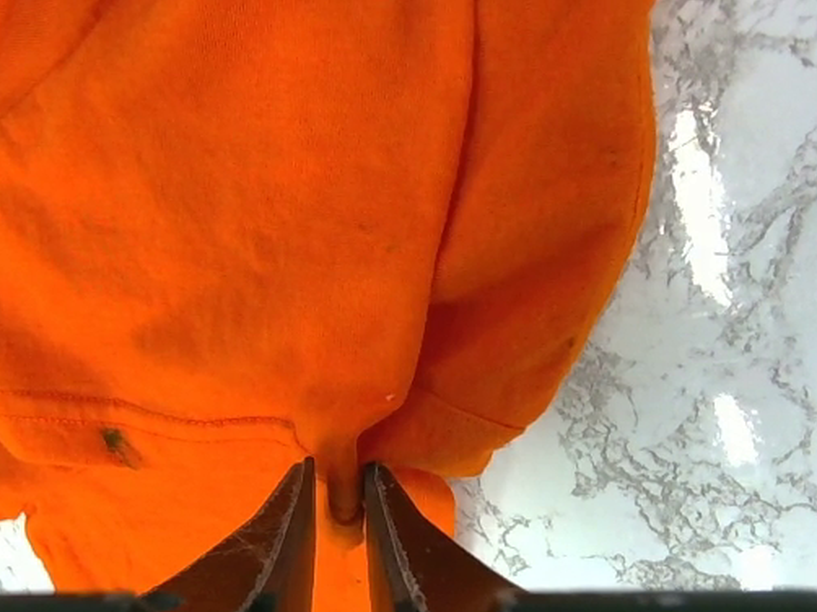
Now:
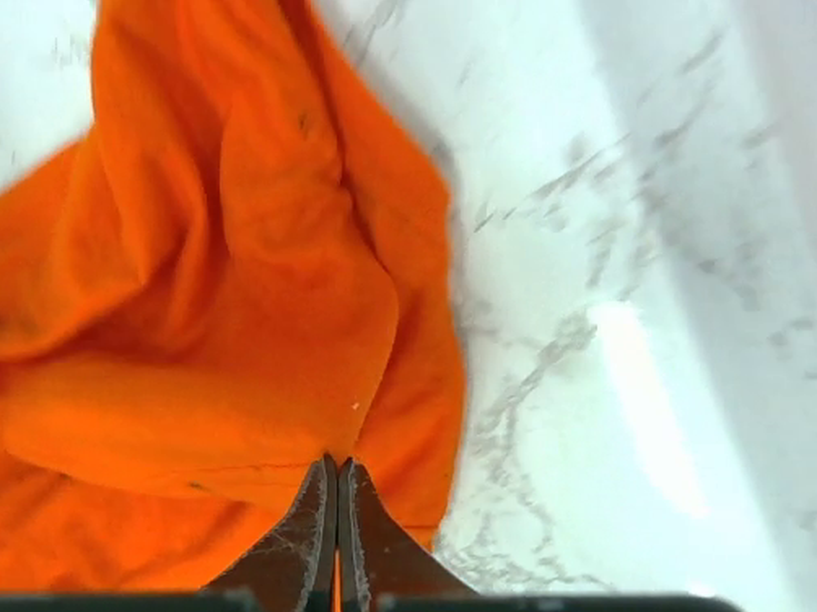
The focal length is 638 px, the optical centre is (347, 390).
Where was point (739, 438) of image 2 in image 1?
out of view
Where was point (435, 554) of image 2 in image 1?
[594, 452]
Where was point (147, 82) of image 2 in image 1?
out of view
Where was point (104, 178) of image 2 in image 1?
out of view
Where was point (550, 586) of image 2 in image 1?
[787, 516]
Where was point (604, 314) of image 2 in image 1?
out of view
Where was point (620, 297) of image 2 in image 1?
out of view
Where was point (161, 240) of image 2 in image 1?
out of view
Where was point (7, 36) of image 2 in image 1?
out of view
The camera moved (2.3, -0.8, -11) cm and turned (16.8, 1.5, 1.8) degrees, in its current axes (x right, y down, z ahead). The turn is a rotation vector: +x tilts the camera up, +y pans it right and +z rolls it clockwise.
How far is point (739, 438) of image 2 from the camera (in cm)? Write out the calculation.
In image 1: out of view, so can't triangulate
Estimated depth: about 22.3 cm
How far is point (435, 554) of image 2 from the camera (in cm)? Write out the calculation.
In image 1: (594, 452)
Lens distortion: small
Corrected for the turn = (594, 452) rotated by (-16.8, -1.5, -1.8) degrees = (597, 642)
Disparity in x = 597 - 435 = 162 px
Pixels from centre = 597 - 347 = 250 px
Depth = (focal length * move right - pixels from centre * move ahead) / disparity = (638 * 2.3 - 250 * (-11)) / 162 = (1467.4 - (-2750)) / 162 = 4217.4 / 162 = 26.0 cm
